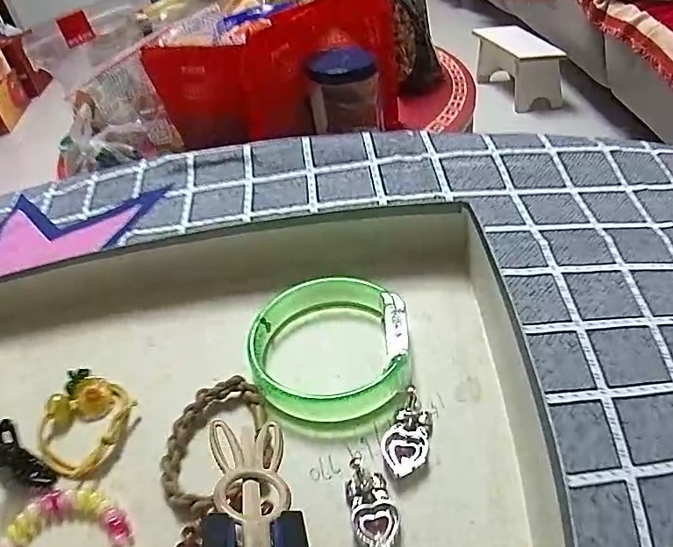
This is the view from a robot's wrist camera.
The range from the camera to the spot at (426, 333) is 0.25 m.
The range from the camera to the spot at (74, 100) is 0.80 m.
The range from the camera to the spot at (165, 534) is 0.19 m.
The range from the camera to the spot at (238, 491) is 0.13 m.
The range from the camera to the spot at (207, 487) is 0.20 m.
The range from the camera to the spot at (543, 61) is 1.45 m.
